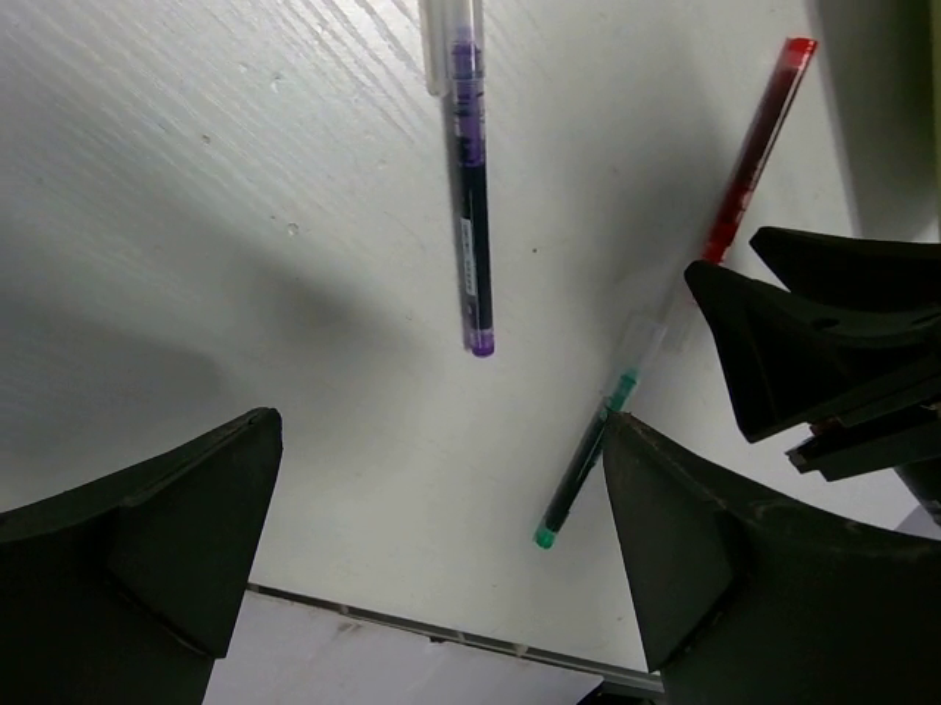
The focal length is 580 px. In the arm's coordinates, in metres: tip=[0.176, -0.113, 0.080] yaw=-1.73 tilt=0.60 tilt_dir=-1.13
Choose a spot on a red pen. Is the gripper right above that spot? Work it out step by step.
Red pen: pixel (799, 50)
Spot straight below the gripper: (347, 313)
Error right in the image: about 0.191 m
Error up in the image: about 0.076 m
Image right, in the arm's axes = (cos(yaw), sin(yaw)) = (cos(-1.73), sin(-1.73)) = (-0.159, -0.987)
Image up, in the arm's axes = (-sin(yaw), cos(yaw)) = (0.987, -0.159)
Move = error right * image right + error up * image up = 0.191 * (-0.159, -0.987) + 0.076 * (0.987, -0.159) = (0.045, -0.201) m
Goal = tip + move = (0.176, -0.113) + (0.045, -0.201) = (0.221, -0.314) m
Length of the move = sqrt(0.045^2 + (-0.201)^2) = 0.206 m
Lined up (within 0.02 m)? 0.206 >= 0.02, so no
